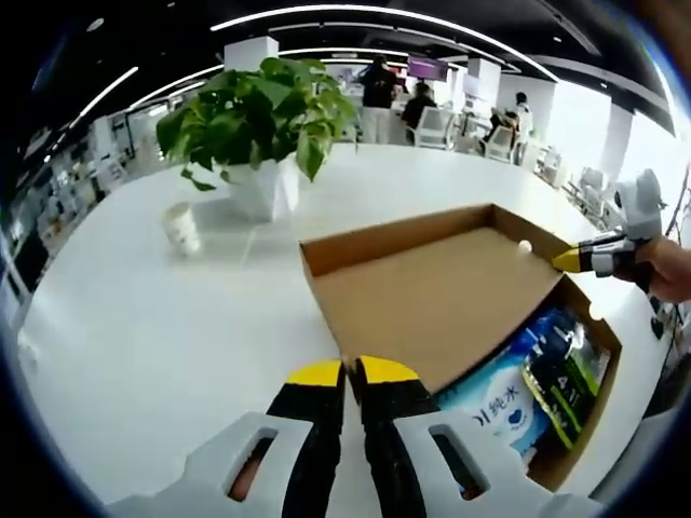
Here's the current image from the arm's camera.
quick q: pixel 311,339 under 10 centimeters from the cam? no
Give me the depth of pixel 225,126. 23.6 centimeters
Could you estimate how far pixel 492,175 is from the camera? 71.1 centimeters
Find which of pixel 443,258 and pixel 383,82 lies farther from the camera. pixel 383,82
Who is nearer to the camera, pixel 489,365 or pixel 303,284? pixel 489,365
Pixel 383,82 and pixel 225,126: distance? 255.3 centimeters
